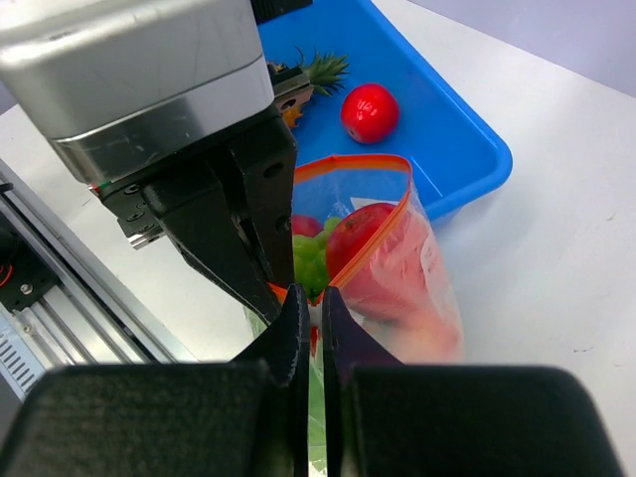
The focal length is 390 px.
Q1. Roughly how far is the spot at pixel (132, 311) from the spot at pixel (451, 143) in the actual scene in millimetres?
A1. Approximately 459 mm

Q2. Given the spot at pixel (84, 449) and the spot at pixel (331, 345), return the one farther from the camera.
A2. The spot at pixel (331, 345)

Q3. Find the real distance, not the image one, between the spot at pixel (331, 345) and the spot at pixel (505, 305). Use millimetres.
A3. Approximately 443 mm

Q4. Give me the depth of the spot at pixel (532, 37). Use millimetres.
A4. Approximately 616 mm

